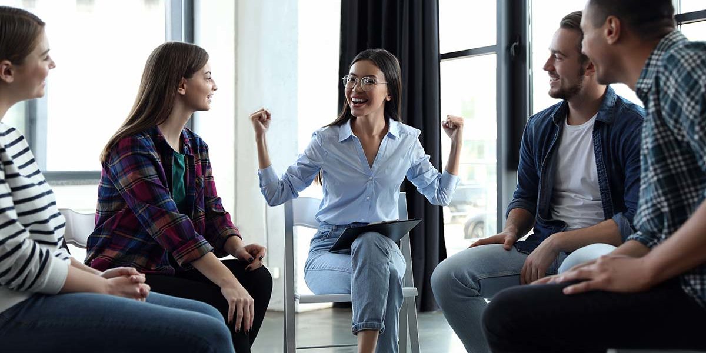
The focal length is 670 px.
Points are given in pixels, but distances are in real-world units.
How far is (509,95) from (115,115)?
89.1 inches

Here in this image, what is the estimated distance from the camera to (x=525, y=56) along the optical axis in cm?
346

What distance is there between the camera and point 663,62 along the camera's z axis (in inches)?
48.0

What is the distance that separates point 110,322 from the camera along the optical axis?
4.45ft

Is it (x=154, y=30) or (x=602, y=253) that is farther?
(x=154, y=30)

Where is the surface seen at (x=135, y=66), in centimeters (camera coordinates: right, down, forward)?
(-130, -66, 403)

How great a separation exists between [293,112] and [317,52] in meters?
0.40

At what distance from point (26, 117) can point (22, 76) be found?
8.00ft

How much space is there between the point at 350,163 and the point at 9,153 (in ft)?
4.40

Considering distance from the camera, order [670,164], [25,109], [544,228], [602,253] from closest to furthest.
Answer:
[670,164], [602,253], [544,228], [25,109]

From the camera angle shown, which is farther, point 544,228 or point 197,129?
point 197,129

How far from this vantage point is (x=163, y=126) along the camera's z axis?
209 centimetres

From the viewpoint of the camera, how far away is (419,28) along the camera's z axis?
3738 mm

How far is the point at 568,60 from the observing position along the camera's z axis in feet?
6.92

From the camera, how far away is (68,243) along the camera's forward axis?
2293 millimetres

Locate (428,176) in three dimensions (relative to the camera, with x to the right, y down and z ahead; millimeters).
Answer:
(296, -1, 2658)

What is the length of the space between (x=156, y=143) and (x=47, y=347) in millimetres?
819

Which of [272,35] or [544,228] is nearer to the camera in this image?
[544,228]

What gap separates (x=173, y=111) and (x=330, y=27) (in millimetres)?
2112

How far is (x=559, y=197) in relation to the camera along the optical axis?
2.19 metres

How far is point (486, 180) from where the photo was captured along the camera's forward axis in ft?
12.8

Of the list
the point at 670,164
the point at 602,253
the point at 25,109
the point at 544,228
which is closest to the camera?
the point at 670,164

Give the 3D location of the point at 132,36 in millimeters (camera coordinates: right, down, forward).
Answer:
(-1315, -838, 4016)
